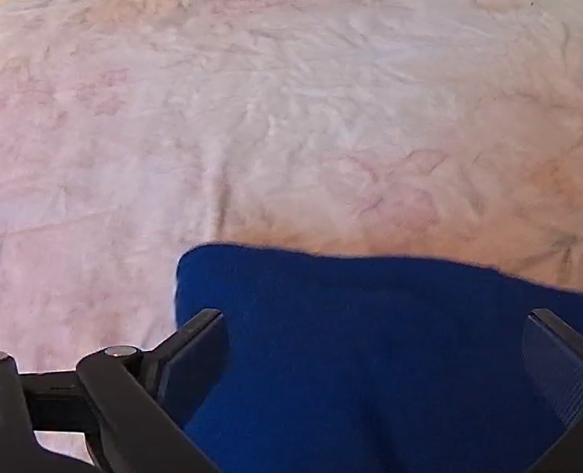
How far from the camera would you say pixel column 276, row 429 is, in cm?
Maybe 24.8 cm.
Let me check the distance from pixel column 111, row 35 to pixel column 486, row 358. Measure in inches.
Estimated: 17.5 in.
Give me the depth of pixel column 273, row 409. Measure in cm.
Looks like 25.6 cm.
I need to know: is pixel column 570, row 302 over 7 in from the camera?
yes
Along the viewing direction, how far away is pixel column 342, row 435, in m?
Its depth is about 0.245 m.
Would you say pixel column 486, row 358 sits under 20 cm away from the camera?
no
